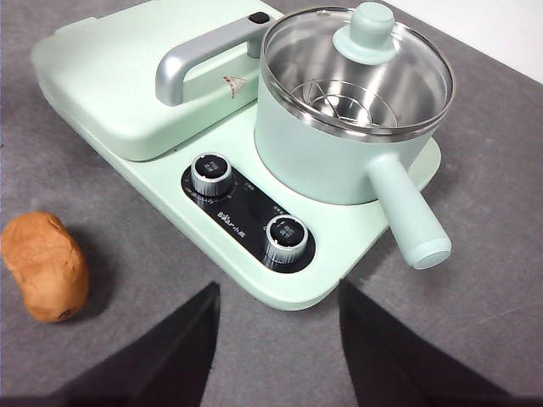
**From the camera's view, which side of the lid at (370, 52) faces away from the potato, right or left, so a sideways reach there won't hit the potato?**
right

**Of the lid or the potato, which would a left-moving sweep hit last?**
the potato

